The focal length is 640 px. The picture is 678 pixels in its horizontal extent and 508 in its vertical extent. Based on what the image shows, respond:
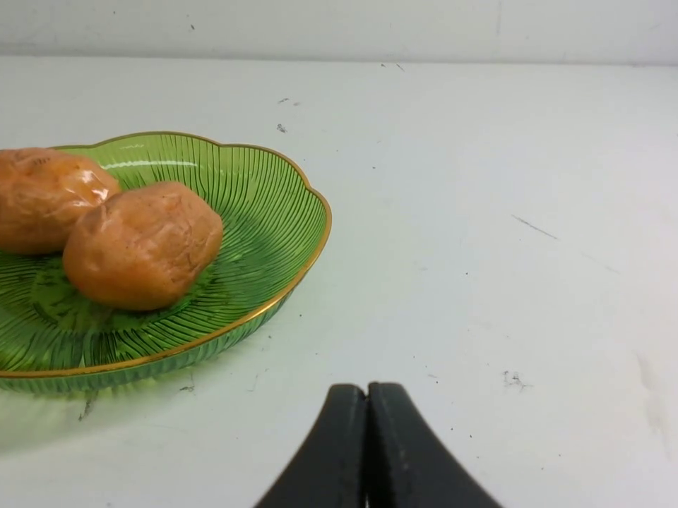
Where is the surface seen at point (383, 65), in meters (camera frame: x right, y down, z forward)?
(0.052, -0.217, 0.742)

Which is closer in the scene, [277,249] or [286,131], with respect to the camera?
[277,249]

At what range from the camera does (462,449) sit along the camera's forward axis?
0.942 feet

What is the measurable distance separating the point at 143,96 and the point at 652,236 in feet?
1.61

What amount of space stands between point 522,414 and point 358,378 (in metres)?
0.08

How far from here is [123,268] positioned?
1.056ft

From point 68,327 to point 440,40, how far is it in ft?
1.80

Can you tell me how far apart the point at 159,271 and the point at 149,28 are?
1.674 ft

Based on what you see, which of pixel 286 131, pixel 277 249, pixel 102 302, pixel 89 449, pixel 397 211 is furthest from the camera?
pixel 286 131

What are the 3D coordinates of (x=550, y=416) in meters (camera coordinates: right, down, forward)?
(0.101, 0.078, 0.305)

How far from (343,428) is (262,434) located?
211 mm

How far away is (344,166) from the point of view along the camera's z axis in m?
0.53

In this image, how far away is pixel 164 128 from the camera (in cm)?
59.1

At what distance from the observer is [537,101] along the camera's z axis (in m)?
0.65

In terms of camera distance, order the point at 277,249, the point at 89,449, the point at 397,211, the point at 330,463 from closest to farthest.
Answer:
the point at 330,463, the point at 89,449, the point at 277,249, the point at 397,211

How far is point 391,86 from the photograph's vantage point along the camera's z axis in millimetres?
687

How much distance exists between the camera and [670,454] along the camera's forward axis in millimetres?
286

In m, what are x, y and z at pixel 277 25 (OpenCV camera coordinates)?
(-0.070, -0.262, 0.740)

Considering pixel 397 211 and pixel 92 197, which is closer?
pixel 92 197

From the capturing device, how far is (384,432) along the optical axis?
3.72 inches

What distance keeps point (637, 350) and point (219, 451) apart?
8.84 inches

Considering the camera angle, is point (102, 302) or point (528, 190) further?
point (528, 190)

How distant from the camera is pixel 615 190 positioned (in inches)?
19.46
